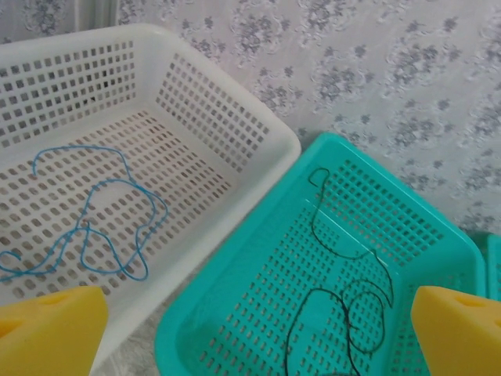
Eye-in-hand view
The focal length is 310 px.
**Question:** Which way is the white basket at <129, 89> from the hand, and how far along each of the hand's axes, in meters? Positive means right and up and forward.
**Answer:** (-0.176, 0.014, 0.363)

**Question:** What's the sideways correction so the jaws line up with the teal basket at <251, 303>, in meters? Positive means right.
**Answer:** -0.006

**Question:** How far off is the teal basket at <251, 303> from whoever took this picture, in meters?
**Answer:** 0.340

